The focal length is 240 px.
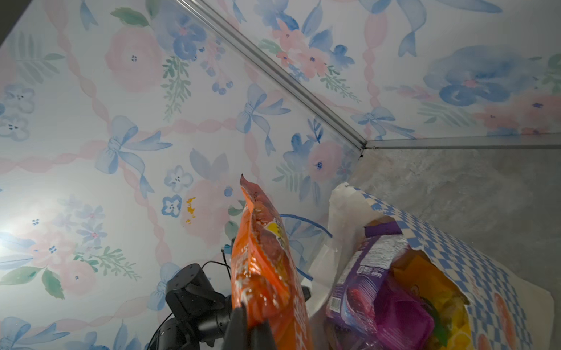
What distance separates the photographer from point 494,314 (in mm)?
259

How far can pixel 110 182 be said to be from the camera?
0.575 meters

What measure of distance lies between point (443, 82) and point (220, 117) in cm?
52.1

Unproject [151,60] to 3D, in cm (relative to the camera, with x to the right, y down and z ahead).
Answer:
(-34.2, -28.4, 61.1)

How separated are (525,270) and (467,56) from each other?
0.328 meters

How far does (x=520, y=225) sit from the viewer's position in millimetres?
459

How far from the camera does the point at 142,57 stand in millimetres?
600

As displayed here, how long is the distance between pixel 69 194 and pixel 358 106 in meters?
0.795

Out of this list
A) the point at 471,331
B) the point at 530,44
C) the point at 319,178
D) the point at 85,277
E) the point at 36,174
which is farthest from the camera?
the point at 319,178

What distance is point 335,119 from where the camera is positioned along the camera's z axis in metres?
0.848

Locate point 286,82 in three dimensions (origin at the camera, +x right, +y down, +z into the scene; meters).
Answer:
(0.011, -0.266, 0.768)

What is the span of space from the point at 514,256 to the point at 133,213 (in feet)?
2.566

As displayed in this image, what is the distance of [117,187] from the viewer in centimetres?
58.3

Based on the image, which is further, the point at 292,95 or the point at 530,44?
the point at 292,95

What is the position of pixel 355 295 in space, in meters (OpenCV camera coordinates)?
(0.099, 0.154, 0.344)

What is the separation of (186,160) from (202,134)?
8.4cm

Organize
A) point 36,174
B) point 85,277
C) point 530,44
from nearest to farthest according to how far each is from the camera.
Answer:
1. point 530,44
2. point 36,174
3. point 85,277

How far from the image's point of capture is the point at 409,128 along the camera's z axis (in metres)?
0.714

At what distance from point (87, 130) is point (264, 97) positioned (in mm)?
489

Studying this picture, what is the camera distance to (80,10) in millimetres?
532

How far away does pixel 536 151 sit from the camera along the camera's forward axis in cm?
49.8

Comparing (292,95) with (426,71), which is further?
(292,95)

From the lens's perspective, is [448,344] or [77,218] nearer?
[448,344]
